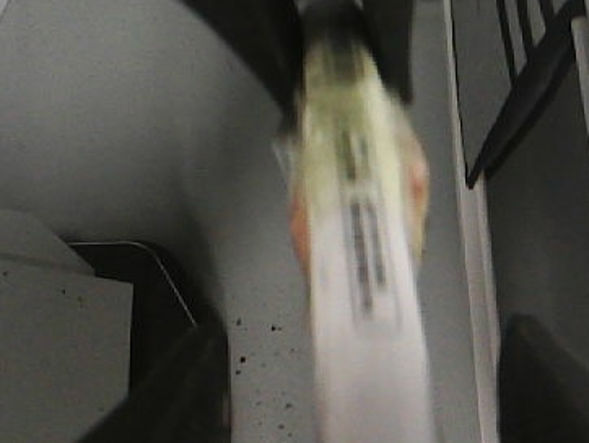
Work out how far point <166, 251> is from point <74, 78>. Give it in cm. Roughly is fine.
36 cm
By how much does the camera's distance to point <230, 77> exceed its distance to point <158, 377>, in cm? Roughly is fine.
111 cm
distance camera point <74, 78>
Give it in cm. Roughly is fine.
124 cm
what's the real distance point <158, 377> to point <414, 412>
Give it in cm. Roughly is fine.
3 cm
